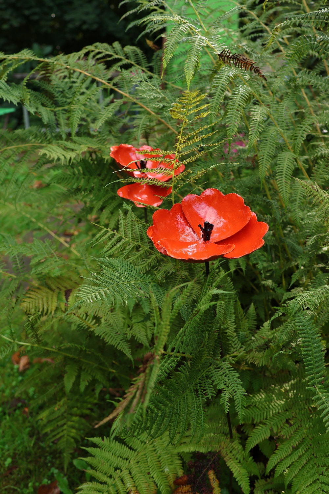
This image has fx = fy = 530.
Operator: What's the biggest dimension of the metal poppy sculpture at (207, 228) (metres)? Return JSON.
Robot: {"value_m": 0.206}
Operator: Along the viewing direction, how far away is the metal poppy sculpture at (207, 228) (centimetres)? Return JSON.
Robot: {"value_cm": 87.4}
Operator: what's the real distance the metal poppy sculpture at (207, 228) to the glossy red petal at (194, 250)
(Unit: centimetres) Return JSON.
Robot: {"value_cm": 4.3}
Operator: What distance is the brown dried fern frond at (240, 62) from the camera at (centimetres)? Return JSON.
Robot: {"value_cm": 93.4}
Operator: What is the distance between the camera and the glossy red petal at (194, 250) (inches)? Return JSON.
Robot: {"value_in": 34.1}
